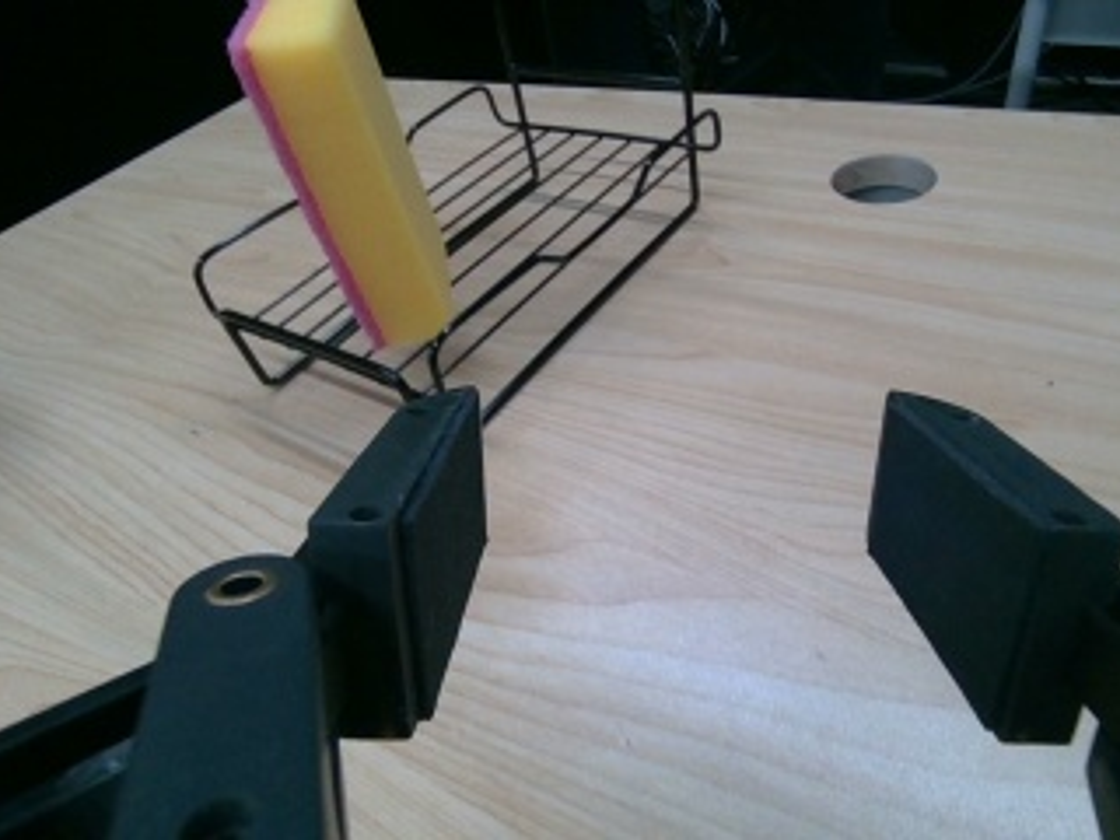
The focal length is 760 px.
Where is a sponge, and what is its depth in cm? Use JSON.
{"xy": [302, 54], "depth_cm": 21.0}
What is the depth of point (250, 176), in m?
0.52
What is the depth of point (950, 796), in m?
0.18
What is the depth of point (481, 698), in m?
0.21
